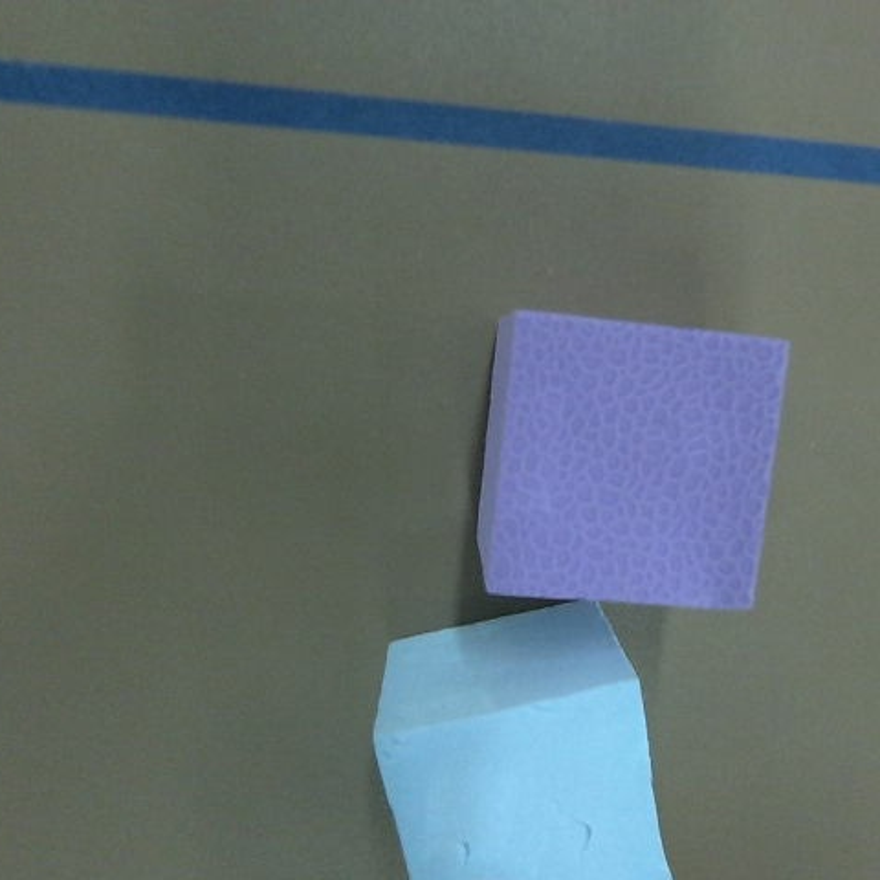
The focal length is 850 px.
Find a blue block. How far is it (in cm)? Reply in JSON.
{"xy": [512, 734], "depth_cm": 18.9}
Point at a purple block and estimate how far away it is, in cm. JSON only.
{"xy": [633, 439], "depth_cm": 18.1}
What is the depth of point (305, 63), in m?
0.22
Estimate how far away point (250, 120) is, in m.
0.22
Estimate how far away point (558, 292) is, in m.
0.24
